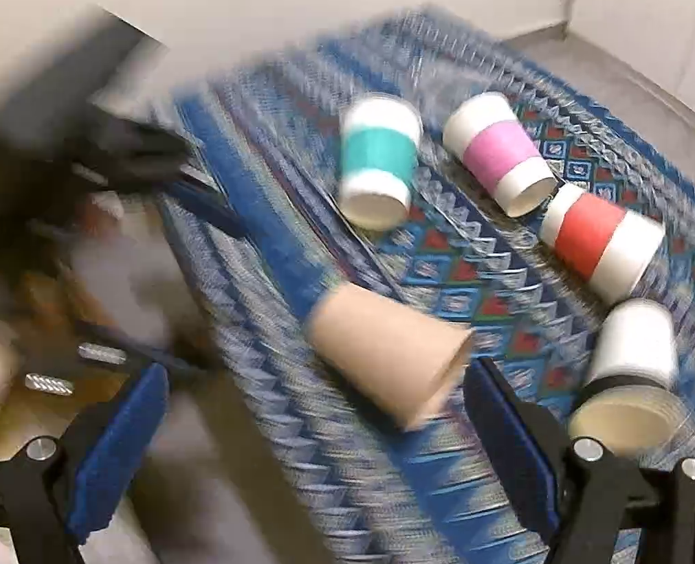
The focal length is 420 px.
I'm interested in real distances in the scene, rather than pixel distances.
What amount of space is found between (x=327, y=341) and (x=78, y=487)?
0.186 meters

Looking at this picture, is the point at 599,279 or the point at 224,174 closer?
the point at 599,279

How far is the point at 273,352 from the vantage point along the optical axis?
27.9 centimetres

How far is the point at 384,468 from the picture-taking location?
240mm

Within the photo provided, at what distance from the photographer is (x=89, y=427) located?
76mm

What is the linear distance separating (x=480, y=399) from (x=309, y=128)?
34.7 centimetres

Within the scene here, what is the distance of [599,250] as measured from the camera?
0.883 feet

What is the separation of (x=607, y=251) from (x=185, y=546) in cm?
69.4

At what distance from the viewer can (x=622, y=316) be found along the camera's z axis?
250 millimetres

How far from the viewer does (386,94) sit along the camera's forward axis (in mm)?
420

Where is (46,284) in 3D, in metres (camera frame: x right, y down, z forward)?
(-0.118, 0.003, 0.136)

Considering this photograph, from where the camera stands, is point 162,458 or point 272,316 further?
point 162,458

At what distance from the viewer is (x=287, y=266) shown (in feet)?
1.028

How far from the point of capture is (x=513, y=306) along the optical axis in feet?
0.960

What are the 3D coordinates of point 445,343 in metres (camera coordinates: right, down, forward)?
(0.052, 0.033, 0.217)

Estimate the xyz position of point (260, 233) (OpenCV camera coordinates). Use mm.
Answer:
(-68, -38, 328)

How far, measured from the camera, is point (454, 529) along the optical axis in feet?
0.714

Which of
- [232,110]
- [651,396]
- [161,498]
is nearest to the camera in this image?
[651,396]

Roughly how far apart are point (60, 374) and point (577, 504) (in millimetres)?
164

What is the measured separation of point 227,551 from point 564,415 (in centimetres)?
56.2

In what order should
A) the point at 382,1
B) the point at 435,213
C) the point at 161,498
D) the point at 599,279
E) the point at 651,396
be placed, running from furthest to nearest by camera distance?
the point at 382,1, the point at 161,498, the point at 435,213, the point at 599,279, the point at 651,396

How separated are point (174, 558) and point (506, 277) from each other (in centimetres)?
64.7

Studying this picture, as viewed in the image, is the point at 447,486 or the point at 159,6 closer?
the point at 447,486
